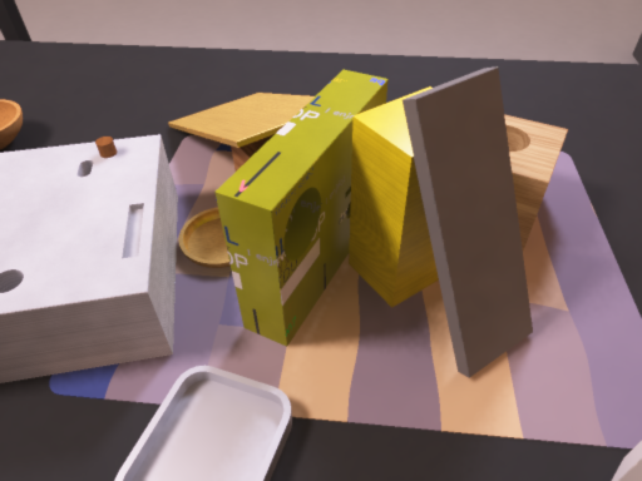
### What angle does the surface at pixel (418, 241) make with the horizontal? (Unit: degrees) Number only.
90

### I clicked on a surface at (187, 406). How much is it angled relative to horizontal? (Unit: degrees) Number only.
0

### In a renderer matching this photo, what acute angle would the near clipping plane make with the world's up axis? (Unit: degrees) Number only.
44

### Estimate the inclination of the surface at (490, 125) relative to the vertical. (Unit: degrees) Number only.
26

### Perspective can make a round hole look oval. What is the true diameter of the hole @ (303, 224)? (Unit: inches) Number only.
2.0

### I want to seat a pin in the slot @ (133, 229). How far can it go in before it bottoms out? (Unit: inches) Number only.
0.2

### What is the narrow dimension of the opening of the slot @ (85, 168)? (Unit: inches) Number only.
0.5

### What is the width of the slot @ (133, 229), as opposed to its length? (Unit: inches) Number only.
0.4

